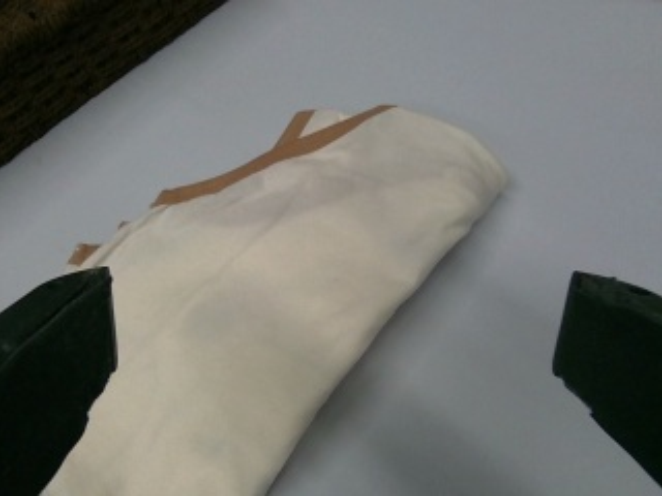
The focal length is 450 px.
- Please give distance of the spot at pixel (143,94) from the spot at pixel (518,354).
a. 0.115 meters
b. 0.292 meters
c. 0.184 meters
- b
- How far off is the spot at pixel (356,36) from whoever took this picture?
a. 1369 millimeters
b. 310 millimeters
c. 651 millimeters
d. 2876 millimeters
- b
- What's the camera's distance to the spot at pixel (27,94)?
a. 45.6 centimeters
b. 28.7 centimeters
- b
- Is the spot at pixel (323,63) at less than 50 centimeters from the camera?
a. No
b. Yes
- b
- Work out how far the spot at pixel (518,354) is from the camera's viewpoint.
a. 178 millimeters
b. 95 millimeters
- a
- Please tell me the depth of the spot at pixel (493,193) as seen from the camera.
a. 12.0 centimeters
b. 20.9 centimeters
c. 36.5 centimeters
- b
